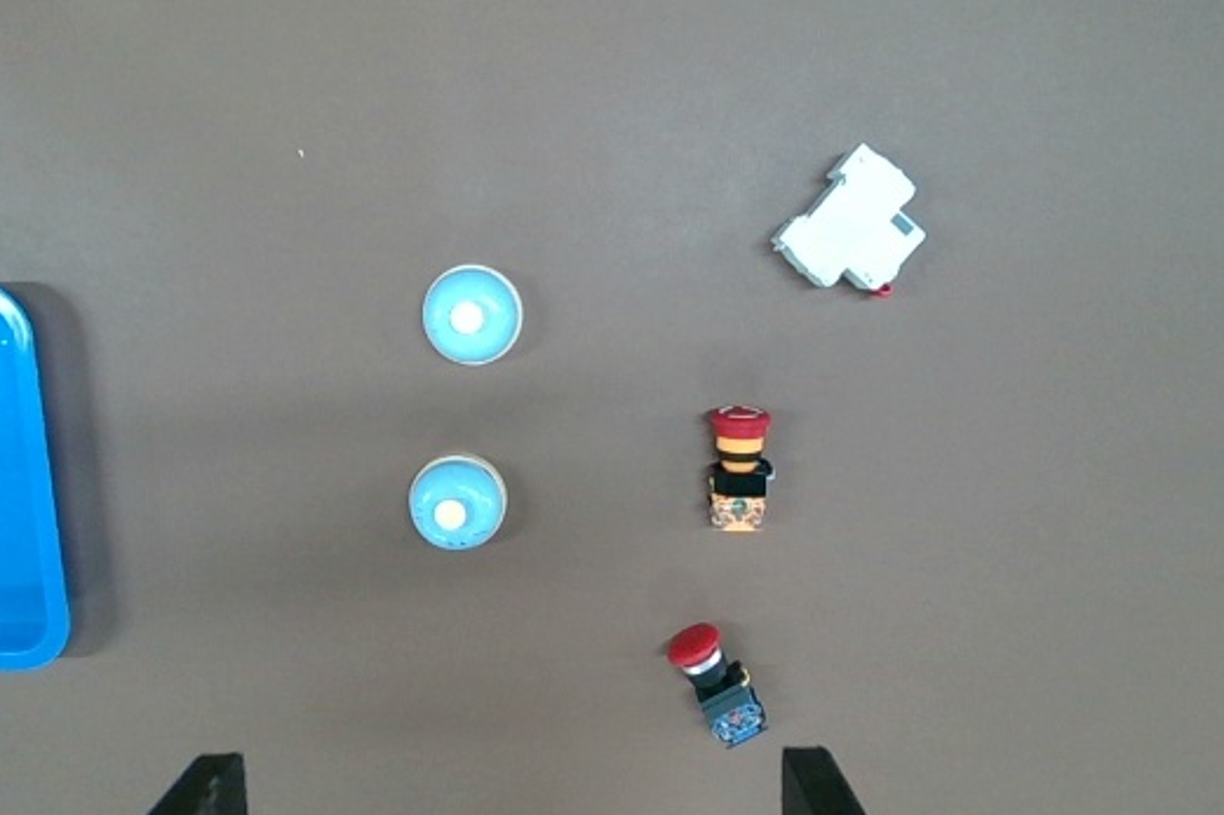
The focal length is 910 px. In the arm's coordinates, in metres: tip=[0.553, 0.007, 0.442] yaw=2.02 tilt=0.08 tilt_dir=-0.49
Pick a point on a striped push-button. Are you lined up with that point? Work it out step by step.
Striped push-button: pixel (741, 466)
Spot straight below the gripper: (595, 415)
Offset right in the image ≈ 0.093 m
Offset up in the image ≈ -0.030 m
Image right, in the arm's axes = (cos(yaw), sin(yaw)) = (cos(2.02), sin(2.02)) = (-0.434, 0.901)
Image up, in the arm's axes = (-sin(yaw), cos(yaw)) = (-0.901, -0.434)
Move = offset right × image right + offset up × image up = 0.093 × (-0.434, 0.901) + (-0.030) × (-0.901, -0.434) = (-0.013, 0.097) m
Target = tip + move = (0.553, 0.007) + (-0.013, 0.097) = (0.540, 0.104) m
Distance to move = √((-0.013)² + 0.097²) = 0.098 m
Lined up (within 0.02 m)? 0.098 ≥ 0.02, so no
